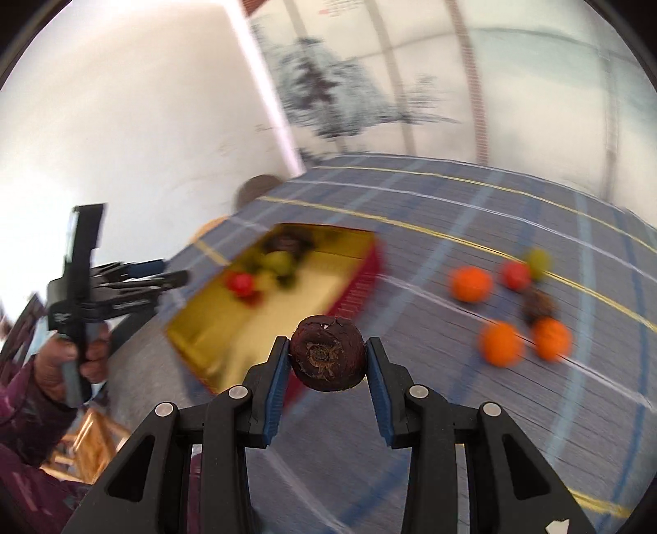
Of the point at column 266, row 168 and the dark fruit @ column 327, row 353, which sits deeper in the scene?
My answer is the point at column 266, row 168.
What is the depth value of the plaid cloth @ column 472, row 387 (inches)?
Looks like 6.6 in.
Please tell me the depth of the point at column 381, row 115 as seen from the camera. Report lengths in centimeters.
It's about 110.1 cm away.
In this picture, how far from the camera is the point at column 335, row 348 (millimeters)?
Maybe 103 mm.
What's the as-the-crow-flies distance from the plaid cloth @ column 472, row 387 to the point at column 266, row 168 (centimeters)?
I get 197.0 cm.
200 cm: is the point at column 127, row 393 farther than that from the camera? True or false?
false
